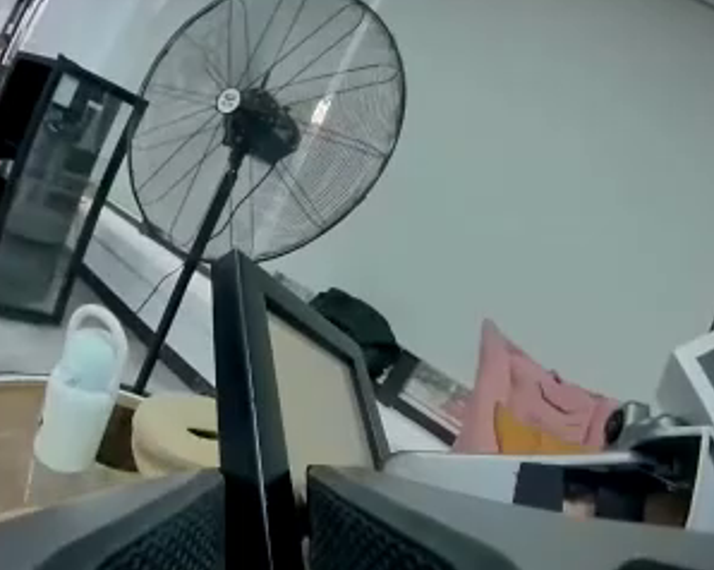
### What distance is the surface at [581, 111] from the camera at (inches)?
Approximately 50.6 inches.

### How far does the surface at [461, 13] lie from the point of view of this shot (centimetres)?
Its depth is about 143.9 centimetres.

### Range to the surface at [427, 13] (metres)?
Around 1.484 metres.

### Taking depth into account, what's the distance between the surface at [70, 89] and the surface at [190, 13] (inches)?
Close to 60.8 inches.

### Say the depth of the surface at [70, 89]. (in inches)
Somewhere near 37.7 inches.

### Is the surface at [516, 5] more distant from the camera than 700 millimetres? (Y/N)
Y

